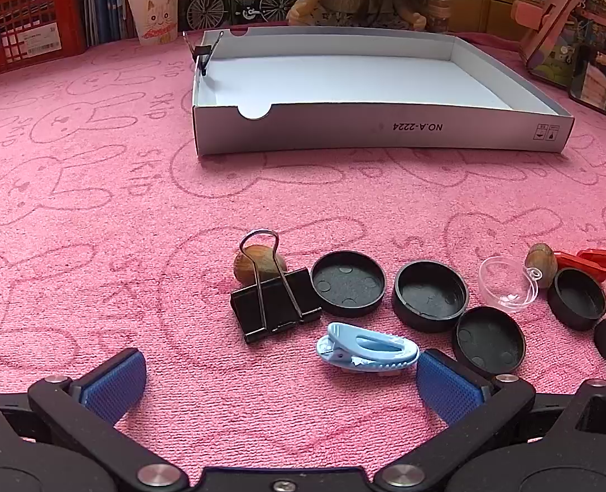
### Hey, which is nearer the camera, the point at 101,331 or the point at 461,17?
point at 101,331

### depth from camera for the point at 556,25
Use inches. Number only.
15.7

### From the viewpoint of this shot, is the point at 46,24 under 40 in away? (yes/no)
Yes

### What's the depth of the point at 182,219 in this frame? Use inches. Number only.
8.4

